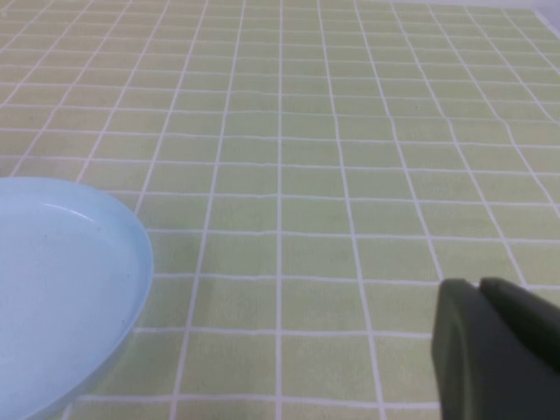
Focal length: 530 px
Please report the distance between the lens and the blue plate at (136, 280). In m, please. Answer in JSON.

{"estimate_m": 0.335}

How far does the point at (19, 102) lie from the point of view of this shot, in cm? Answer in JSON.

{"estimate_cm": 52.4}

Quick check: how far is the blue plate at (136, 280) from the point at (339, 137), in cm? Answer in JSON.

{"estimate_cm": 24.9}

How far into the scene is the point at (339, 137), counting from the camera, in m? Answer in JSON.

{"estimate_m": 0.499}

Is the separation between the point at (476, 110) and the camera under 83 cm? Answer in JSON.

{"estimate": true}

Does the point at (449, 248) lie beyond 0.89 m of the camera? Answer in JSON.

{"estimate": false}

